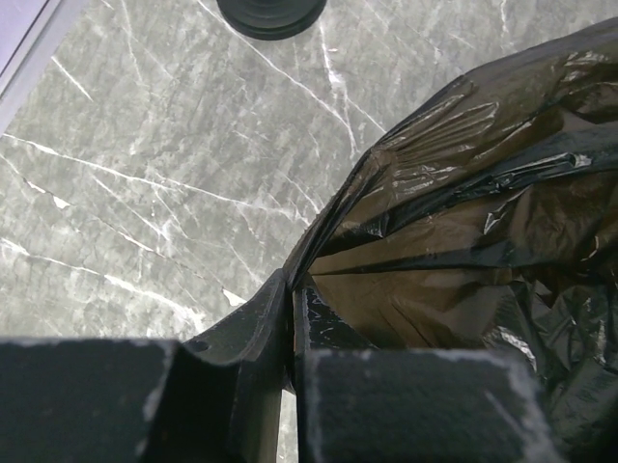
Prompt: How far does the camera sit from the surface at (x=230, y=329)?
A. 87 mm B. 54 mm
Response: A

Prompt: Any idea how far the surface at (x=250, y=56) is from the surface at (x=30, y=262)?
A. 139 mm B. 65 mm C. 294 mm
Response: C

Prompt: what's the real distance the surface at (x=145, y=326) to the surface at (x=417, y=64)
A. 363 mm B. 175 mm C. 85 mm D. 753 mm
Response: A

